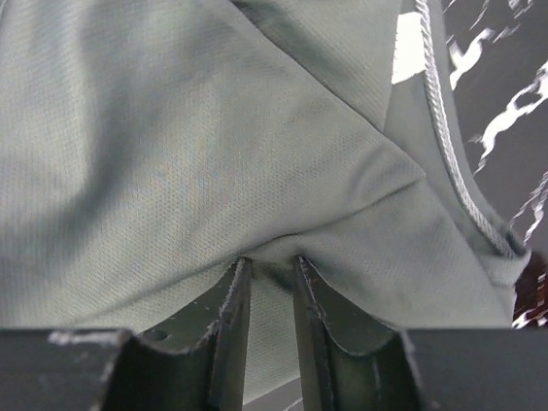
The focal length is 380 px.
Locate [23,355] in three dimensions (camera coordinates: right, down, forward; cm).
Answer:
(-2.2, 1.3, 3.2)

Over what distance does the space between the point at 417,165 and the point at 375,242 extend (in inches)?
1.42

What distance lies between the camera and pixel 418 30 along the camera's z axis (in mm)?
143

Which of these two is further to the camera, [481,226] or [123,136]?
[481,226]

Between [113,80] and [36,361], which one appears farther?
[113,80]

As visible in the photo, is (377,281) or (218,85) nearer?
(218,85)

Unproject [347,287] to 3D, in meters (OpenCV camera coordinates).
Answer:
(0.031, 0.035, 0.162)

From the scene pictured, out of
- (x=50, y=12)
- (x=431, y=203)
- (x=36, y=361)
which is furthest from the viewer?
(x=431, y=203)

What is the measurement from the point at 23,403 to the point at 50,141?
11.4 centimetres

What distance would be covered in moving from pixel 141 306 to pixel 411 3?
153 mm

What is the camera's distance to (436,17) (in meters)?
0.142

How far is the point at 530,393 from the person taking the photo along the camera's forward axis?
30mm

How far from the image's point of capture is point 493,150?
16.6cm

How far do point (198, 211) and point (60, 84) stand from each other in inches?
2.36

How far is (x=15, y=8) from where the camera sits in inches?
4.45

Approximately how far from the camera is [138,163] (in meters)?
0.133

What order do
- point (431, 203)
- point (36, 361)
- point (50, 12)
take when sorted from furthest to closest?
point (431, 203), point (50, 12), point (36, 361)

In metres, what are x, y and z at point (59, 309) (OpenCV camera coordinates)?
(-0.079, 0.038, 0.139)

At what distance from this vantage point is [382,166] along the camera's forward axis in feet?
0.502

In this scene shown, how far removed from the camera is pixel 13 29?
0.115m

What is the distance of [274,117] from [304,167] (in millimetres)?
22

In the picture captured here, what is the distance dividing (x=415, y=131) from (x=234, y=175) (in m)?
0.077

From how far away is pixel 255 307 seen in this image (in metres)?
0.158
